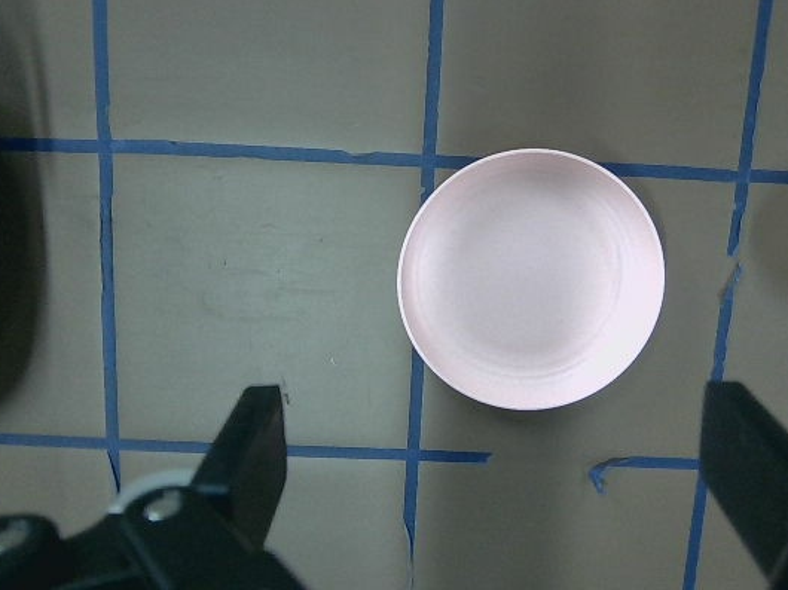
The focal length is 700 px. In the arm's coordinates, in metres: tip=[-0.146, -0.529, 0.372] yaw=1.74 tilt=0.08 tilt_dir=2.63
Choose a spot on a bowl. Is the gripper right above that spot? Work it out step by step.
Bowl: at (530, 271)
Where the gripper would land: (446, 212)
Gap right in the image ~ 0.065 m
Gap up in the image ~ -0.049 m
Image right, in the arm's axes = (cos(yaw), sin(yaw)) = (cos(1.74), sin(1.74)) = (-0.168, 0.986)
Image up, in the arm's axes = (-sin(yaw), cos(yaw)) = (-0.986, -0.168)
Move = gap right * image right + gap up * image up = 0.065 * (-0.168, 0.986) + (-0.049) * (-0.986, -0.168) = (0.037, 0.072) m
New position = tip + move = (-0.146, -0.529) + (0.037, 0.072) = (-0.109, -0.457) m
Distance to move = sqrt(0.037**2 + 0.072**2) = 0.081 m
Lined up (within 0.02 m)? 0.081 >= 0.02, so no
